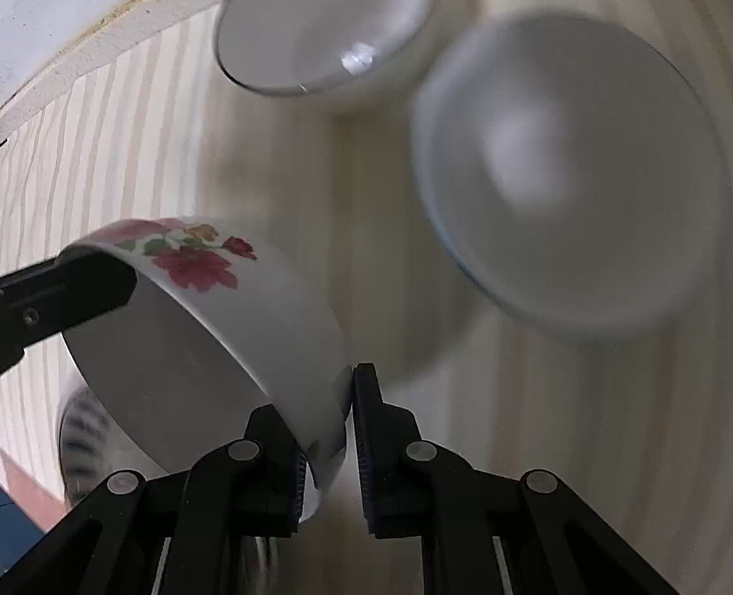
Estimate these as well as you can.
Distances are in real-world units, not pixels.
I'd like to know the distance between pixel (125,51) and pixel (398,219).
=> 31 cm
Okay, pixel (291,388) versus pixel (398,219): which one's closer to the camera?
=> The nearer one is pixel (291,388).
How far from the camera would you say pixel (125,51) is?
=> 26 cm or so.
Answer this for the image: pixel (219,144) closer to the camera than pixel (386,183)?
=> Nope.
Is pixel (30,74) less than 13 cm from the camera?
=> Nope.
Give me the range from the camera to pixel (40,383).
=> 29 cm or so.
